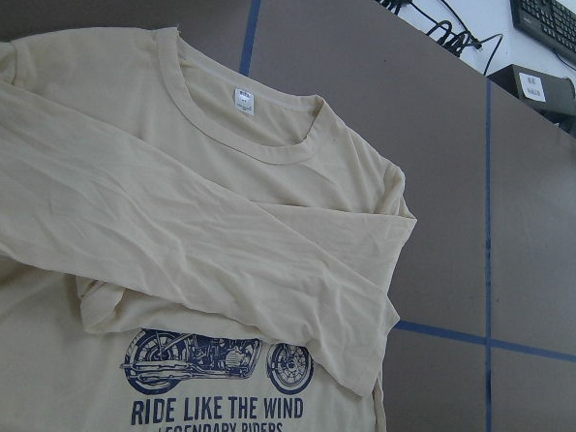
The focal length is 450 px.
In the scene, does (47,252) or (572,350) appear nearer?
(47,252)

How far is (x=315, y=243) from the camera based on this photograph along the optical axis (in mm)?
449

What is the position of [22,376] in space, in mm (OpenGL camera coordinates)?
(-174, -105, -294)

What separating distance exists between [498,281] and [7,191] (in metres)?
0.58

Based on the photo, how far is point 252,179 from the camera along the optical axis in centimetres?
42.6

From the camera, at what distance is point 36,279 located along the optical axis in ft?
1.02

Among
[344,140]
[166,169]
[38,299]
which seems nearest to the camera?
[38,299]

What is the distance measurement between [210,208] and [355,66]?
27.1 cm

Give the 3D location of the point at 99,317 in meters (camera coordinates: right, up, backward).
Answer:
(-0.133, -0.071, -0.317)

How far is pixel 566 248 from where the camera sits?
0.74m

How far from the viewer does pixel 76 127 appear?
0.35 metres

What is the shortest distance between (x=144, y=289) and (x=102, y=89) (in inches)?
6.49

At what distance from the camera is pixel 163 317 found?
1.143ft

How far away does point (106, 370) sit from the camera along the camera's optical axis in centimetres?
32.3

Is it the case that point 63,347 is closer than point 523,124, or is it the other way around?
point 63,347

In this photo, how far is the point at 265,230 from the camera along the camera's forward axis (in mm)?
421

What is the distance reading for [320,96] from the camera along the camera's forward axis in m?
0.50

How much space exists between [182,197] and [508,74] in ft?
2.37

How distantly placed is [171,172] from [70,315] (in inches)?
5.35

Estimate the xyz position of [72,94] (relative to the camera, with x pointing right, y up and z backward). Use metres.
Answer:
(-0.167, 0.094, -0.352)

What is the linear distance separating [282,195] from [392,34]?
0.30 metres

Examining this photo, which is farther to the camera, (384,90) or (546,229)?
(546,229)

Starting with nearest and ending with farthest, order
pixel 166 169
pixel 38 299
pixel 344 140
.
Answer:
pixel 38 299 → pixel 166 169 → pixel 344 140
